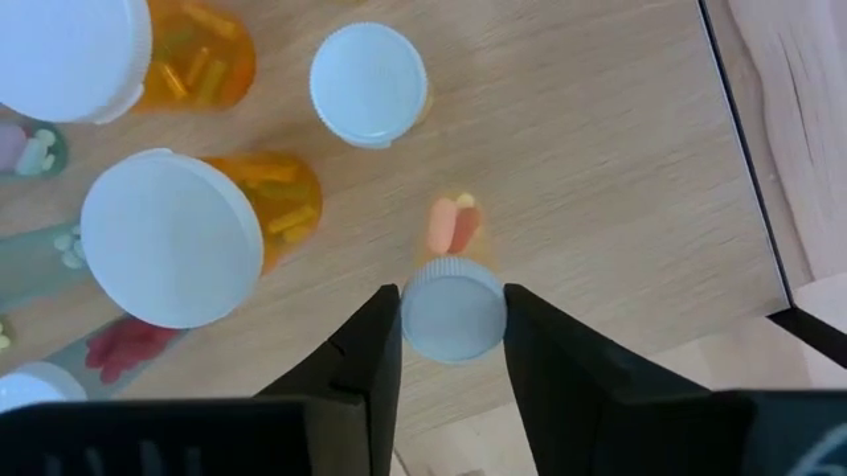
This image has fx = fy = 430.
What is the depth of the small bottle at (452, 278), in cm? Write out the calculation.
Physical size ≈ 2.0 cm
Edges: (405, 286), (491, 272)
Size in pixels = √((491 − 405)² + (286 − 272)²) = 87 px
Depth = focal length × physical size ÷ size in pixels = 430 × 2.0 ÷ 87 = 9.9 cm
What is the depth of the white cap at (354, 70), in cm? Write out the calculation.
Physical size ≈ 2.6 cm
Edges: (325, 40), (410, 126)
Size in pixels = √((410 − 325)² + (126 − 40)²) = 121 px
Depth = focal length × physical size ÷ size in pixels = 430 × 2.6 ÷ 121 = 9.2 cm
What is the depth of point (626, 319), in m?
0.169
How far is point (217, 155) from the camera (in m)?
0.167
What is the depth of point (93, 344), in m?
0.149
